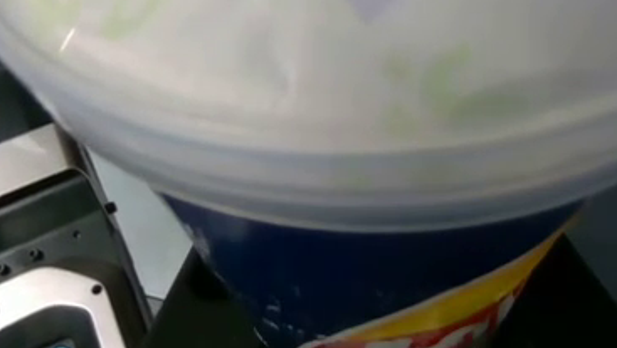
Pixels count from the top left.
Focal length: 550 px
| distance camera to pixel <42, 340> (m) | 0.381 |
| distance camera to pixel <7, 123> (m) | 0.444 |
| distance camera to pixel <130, 295> (m) | 0.399 |
| distance camera to pixel <84, 246> (m) | 0.422 |
